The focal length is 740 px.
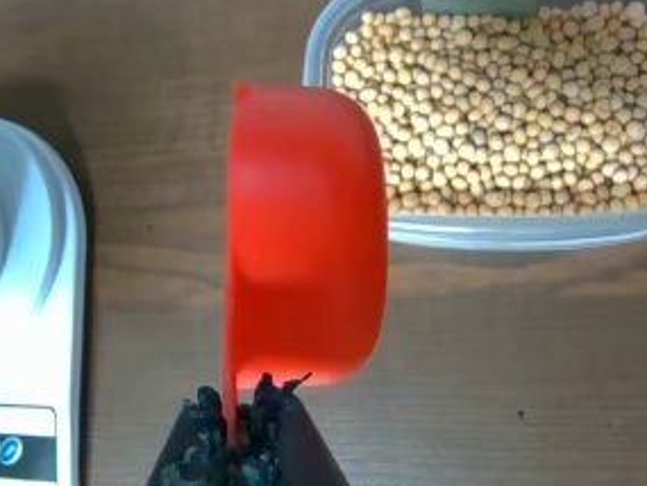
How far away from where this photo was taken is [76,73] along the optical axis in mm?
420

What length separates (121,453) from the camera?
15.10 inches

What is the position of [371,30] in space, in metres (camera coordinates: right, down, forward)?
(0.020, -0.094, 0.328)

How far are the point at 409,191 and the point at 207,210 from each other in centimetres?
12.4

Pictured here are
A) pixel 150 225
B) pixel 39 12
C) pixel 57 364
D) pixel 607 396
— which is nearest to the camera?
pixel 607 396

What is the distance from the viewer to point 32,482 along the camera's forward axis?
0.373 metres

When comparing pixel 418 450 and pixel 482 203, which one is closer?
pixel 482 203

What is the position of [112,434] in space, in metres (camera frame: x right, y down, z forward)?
(-0.112, 0.102, 0.386)

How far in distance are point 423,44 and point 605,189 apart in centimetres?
9.6

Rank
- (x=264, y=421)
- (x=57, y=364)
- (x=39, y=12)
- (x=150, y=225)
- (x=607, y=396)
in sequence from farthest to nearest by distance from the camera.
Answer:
(x=39, y=12) → (x=150, y=225) → (x=57, y=364) → (x=607, y=396) → (x=264, y=421)

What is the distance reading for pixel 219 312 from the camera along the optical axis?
15.16 inches

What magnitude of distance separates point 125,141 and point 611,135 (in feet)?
0.811

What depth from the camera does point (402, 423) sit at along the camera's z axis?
362mm

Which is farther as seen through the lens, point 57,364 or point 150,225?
point 150,225

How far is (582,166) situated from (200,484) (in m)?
0.269

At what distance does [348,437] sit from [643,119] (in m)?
0.192

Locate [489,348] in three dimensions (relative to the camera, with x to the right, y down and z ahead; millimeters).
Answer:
(75, 48, 360)

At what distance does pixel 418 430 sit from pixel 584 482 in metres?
0.072

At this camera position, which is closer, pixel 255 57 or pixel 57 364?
pixel 57 364

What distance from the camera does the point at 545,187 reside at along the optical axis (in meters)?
0.313

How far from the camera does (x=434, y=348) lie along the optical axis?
0.364 meters

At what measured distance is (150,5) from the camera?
1.371ft

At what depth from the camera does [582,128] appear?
1.031 feet
